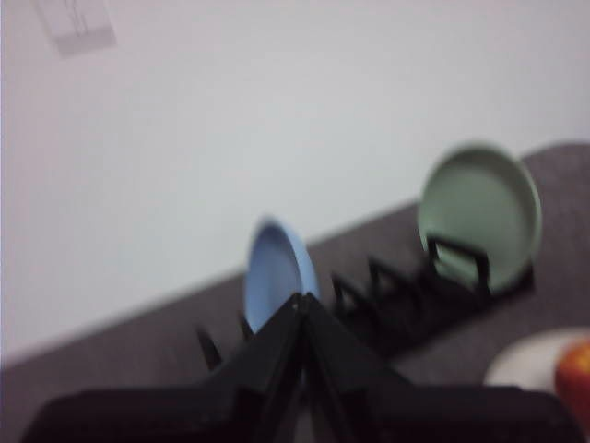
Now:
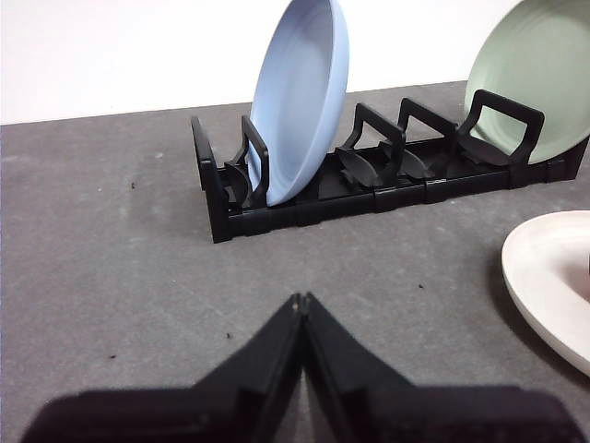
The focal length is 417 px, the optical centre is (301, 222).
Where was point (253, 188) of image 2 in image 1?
hidden
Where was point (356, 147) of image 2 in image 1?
[343, 302]
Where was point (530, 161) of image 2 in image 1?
[490, 293]
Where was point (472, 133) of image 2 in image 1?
[436, 268]
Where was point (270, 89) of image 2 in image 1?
[258, 287]
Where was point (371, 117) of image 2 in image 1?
[347, 291]
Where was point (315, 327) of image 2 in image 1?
on the gripper
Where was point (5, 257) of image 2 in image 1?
out of view
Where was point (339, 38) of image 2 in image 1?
[305, 270]
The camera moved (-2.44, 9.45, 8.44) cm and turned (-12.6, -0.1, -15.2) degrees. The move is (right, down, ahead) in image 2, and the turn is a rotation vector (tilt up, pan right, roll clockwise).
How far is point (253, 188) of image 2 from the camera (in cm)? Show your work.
In image 1: hidden, so can't triangulate
Depth ≈ 41.2 cm
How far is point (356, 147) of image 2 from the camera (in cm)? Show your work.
In image 1: (343, 302)
Lens distortion: small
Corrected for the turn = (343, 302) rotated by (12.6, 0.1, 15.2) degrees = (333, 218)
Shift in y = 218 − 147 = 71 px
Pixels from centre = 218 − 222 = -4 px
Depth = (focal length × move down − pixels from centre × move ahead) ÷ shift = (417 × 9.45 − (-4) × 8.44) ÷ 71 = (3940.65 − (-33.76)) ÷ 71 = 3974.41 ÷ 71 = 56.0 cm
